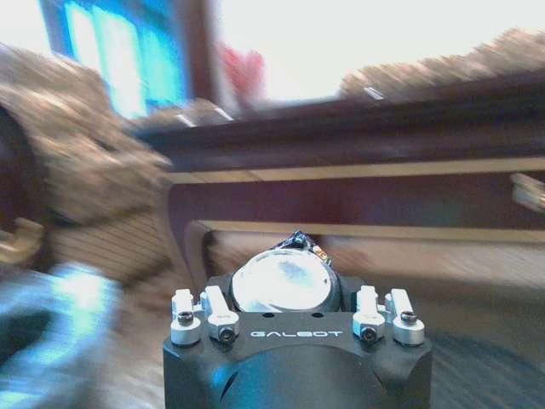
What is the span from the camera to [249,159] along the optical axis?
0.540 m

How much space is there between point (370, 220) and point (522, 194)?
0.184 meters

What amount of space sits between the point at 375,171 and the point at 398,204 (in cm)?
5.6

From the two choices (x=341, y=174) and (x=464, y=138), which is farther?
(x=341, y=174)

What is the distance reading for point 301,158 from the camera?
1.643 ft

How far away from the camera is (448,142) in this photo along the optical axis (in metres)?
0.408

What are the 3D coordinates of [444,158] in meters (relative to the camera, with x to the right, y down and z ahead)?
(0.221, -0.061, 0.416)

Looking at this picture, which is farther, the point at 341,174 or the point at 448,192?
the point at 341,174

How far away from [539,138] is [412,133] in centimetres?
13.2

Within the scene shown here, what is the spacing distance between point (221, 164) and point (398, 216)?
0.958ft

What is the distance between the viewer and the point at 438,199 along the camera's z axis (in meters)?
0.437

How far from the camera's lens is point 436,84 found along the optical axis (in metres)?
0.391

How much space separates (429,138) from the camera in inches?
16.36

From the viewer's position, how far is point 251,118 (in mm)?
500

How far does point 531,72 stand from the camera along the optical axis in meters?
0.348

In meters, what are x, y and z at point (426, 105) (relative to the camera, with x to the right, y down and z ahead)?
(0.190, -0.122, 0.398)

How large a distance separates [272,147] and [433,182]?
23.2cm

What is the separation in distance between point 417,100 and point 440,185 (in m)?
0.113

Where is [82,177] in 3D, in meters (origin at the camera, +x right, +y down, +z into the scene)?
(-0.548, -0.086, 0.976)

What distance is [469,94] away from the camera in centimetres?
37.6
